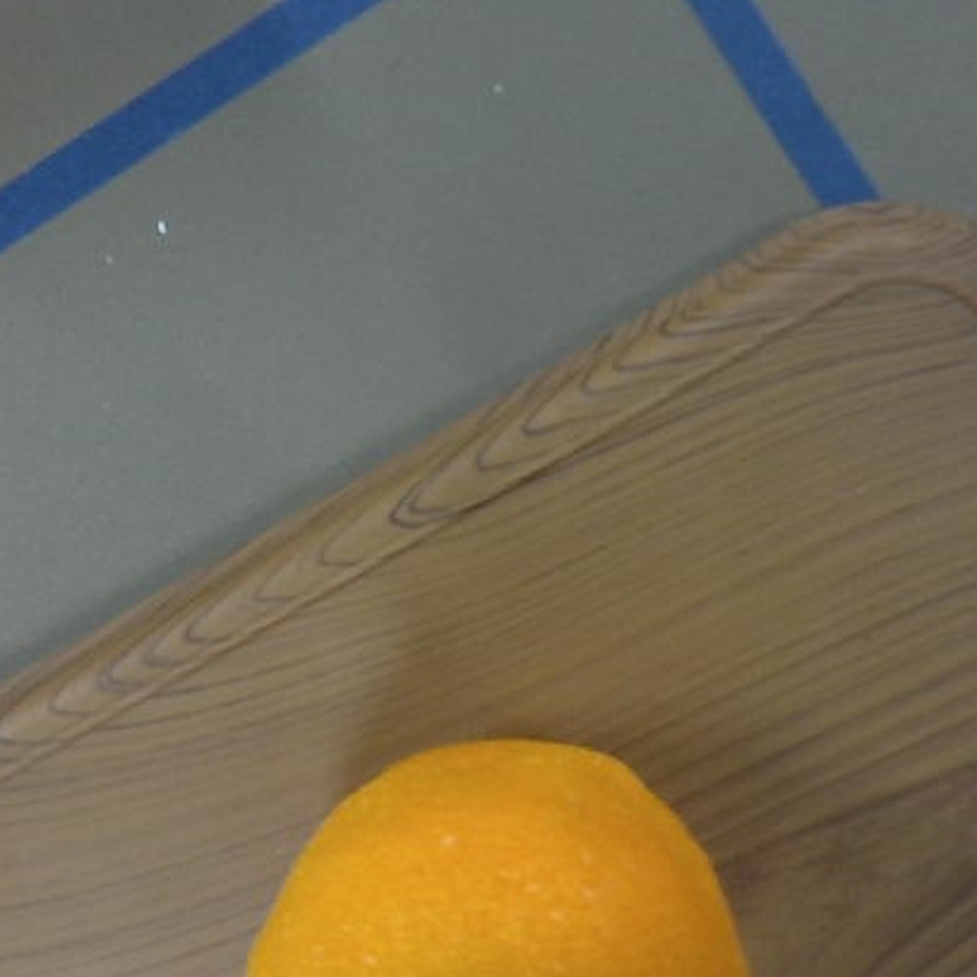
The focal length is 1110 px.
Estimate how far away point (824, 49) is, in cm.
20.1
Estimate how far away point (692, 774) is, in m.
0.193
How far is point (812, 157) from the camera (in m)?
0.202
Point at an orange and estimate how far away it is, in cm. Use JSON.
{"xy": [498, 879], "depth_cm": 14.4}
